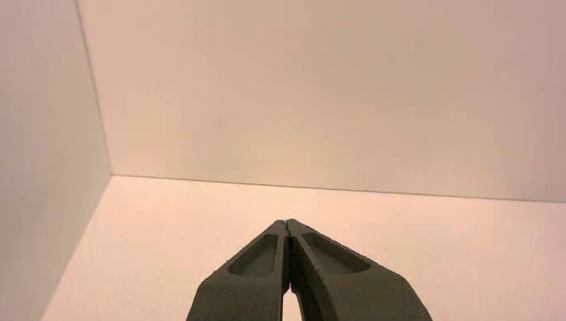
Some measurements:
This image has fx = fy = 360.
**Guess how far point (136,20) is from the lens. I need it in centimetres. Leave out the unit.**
49.9

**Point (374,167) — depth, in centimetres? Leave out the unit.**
66.4

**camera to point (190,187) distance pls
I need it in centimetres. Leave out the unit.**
65.6

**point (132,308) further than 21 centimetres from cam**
yes

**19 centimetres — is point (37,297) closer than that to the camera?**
no

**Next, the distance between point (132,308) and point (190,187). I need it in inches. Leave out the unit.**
9.7

